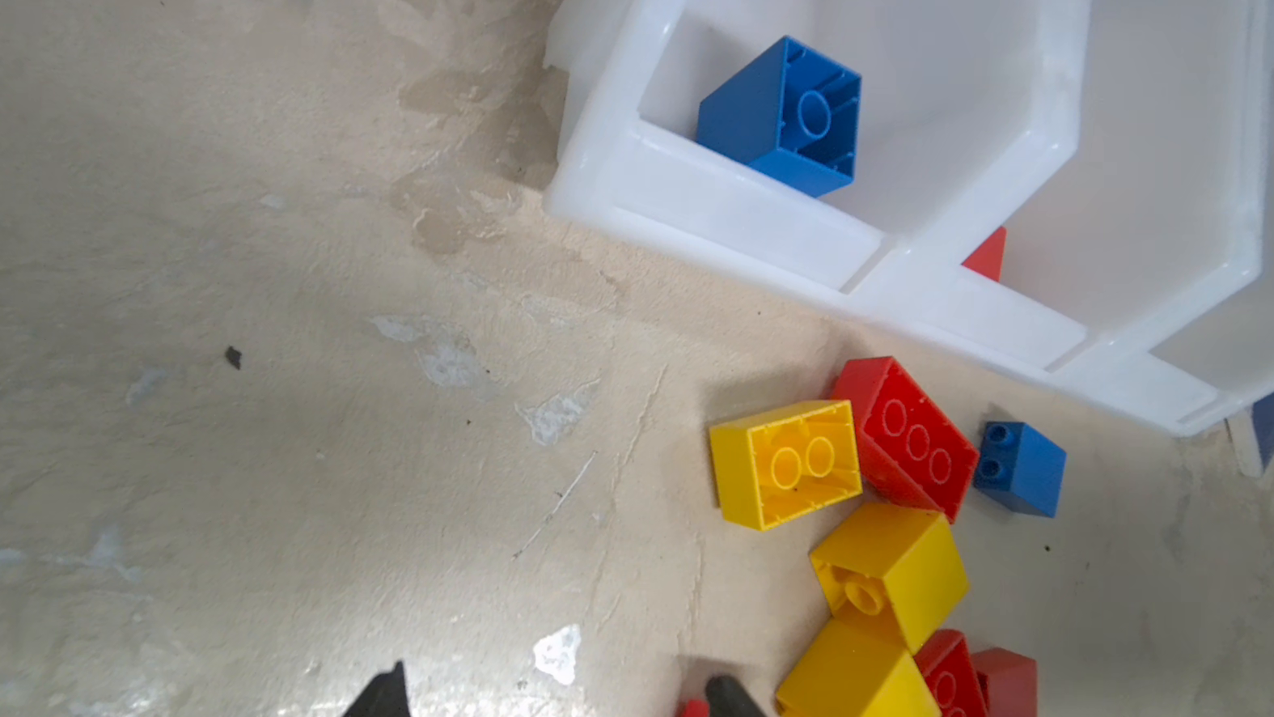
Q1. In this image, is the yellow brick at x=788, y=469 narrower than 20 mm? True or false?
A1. false

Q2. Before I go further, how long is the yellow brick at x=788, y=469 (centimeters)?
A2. 5.3 cm

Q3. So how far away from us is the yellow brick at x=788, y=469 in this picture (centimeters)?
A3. 18.6 cm

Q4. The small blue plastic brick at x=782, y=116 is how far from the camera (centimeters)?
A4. 16.4 cm

